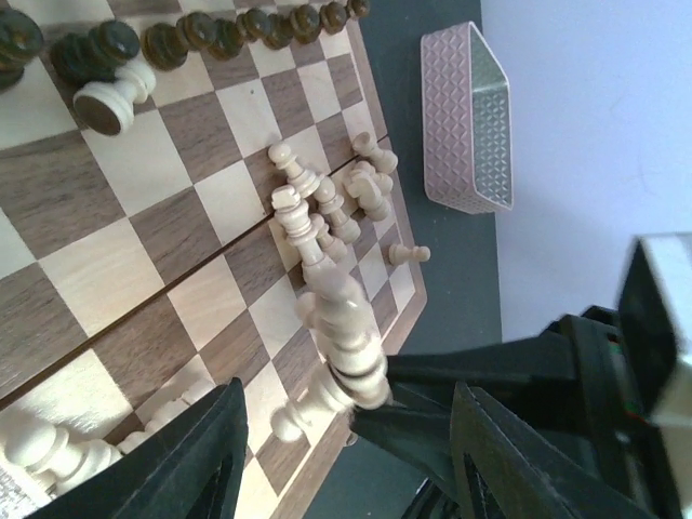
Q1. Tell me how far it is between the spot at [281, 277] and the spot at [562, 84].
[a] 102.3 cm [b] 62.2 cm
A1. b

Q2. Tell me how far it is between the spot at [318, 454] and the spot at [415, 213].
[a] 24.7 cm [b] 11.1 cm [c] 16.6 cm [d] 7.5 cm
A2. a

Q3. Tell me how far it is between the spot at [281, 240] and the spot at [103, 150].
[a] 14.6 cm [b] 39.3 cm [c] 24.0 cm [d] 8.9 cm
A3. d

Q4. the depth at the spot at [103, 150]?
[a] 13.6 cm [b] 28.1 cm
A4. a

